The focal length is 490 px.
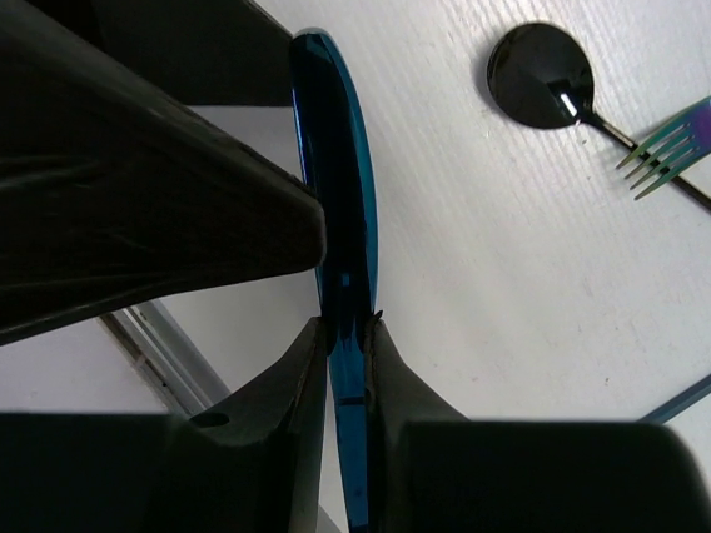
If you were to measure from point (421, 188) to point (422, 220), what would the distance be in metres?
0.017

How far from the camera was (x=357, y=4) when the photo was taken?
0.701 ft

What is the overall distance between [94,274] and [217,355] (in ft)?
0.725

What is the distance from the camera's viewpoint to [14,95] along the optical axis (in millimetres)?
62

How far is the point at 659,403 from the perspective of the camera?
0.874ft

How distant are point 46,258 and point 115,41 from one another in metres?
0.080

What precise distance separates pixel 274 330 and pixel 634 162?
203 millimetres

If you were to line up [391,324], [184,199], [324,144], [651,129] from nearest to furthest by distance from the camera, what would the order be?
[184,199] → [324,144] → [651,129] → [391,324]

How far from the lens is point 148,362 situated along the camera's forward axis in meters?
0.301

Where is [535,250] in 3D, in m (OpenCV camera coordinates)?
(0.090, -0.008, 0.243)

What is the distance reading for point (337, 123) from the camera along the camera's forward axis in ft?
0.348

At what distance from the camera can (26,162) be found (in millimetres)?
67

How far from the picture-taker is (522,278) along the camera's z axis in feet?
0.820

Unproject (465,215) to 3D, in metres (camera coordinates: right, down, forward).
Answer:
(0.054, -0.025, 0.242)

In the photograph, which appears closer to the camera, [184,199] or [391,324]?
[184,199]

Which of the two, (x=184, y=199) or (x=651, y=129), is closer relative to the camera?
(x=184, y=199)

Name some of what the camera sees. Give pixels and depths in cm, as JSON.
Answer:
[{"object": "blue knife", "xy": [343, 192], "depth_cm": 11.5}]

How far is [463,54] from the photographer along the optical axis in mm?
215
